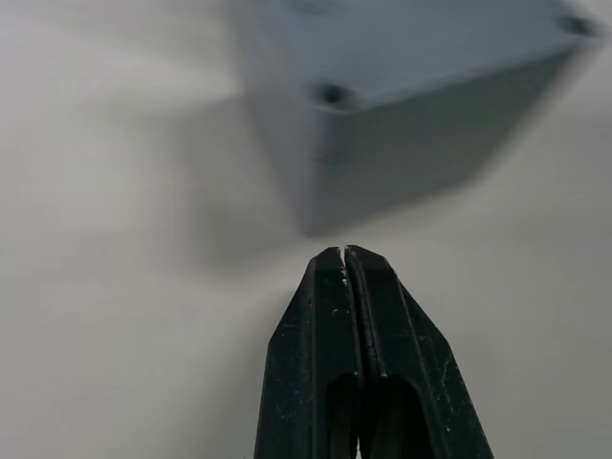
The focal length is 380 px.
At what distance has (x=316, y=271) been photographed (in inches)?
2.98

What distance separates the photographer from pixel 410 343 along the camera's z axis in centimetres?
6.1

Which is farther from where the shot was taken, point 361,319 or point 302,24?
point 302,24

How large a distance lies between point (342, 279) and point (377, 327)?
13 millimetres

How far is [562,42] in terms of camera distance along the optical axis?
0.310 feet

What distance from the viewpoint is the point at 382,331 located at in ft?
0.205

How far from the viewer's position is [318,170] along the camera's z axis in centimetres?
9.9

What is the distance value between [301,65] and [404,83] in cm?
2.4

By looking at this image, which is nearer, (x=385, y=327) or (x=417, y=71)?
(x=385, y=327)

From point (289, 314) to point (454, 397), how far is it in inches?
1.16

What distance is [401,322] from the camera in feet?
0.210

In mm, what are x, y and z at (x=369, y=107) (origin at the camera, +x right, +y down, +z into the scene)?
(14, -26, 84)

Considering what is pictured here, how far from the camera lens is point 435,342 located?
0.204 ft

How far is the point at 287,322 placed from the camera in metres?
0.067

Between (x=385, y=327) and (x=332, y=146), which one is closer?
(x=385, y=327)

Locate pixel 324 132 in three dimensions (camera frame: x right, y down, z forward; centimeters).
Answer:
(0.4, -2.2, 8.8)

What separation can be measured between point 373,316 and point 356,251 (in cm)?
2.1

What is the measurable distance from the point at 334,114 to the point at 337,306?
0.137ft

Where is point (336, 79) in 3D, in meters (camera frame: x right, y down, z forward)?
(0.007, -0.033, 0.085)

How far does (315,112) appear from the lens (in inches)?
3.34
